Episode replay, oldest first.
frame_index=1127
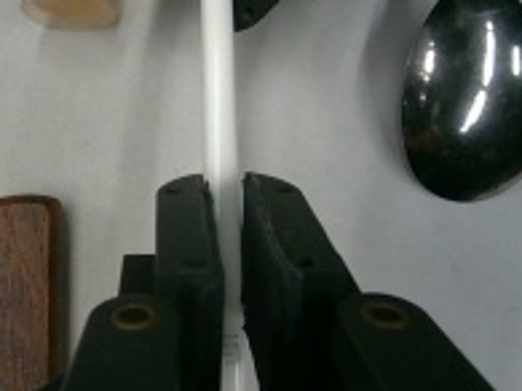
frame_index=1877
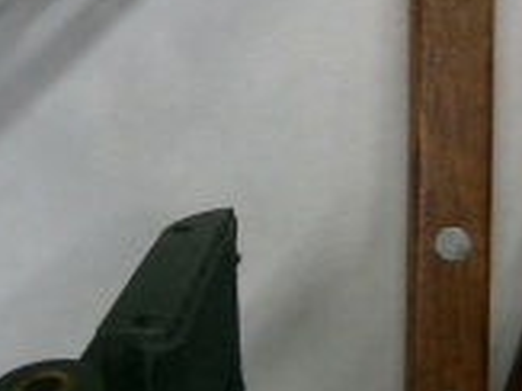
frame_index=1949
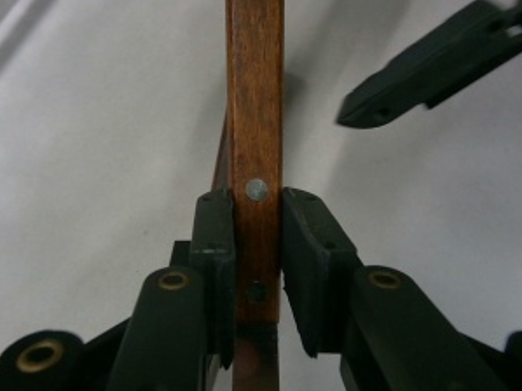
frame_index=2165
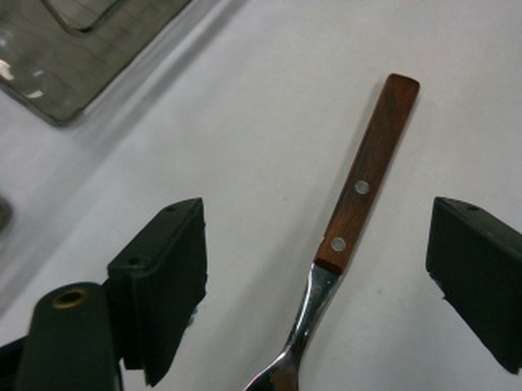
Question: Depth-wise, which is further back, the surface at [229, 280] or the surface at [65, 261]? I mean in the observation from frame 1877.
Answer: the surface at [65, 261]

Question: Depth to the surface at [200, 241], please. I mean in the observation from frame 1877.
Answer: 8.9 centimeters

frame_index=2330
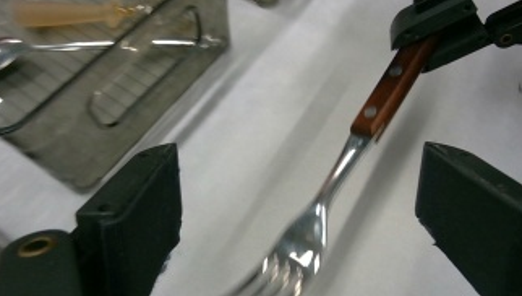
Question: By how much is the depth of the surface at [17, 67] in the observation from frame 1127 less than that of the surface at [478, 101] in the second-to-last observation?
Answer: 3.2 centimeters

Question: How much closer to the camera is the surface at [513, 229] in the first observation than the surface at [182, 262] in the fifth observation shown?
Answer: 4.2 centimeters

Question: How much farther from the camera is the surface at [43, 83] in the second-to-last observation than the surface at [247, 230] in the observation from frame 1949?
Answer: 6.4 centimeters

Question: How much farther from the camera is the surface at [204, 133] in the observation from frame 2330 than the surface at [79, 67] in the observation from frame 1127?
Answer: 9.6 centimeters

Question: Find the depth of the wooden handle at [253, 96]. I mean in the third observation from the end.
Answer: 8.9 centimeters

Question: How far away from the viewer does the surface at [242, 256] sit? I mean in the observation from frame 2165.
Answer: 15.3 centimeters

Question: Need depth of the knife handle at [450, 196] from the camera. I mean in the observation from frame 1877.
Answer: 11.8 centimeters

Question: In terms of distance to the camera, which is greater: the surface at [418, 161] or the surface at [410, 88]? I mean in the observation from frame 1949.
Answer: the surface at [418, 161]

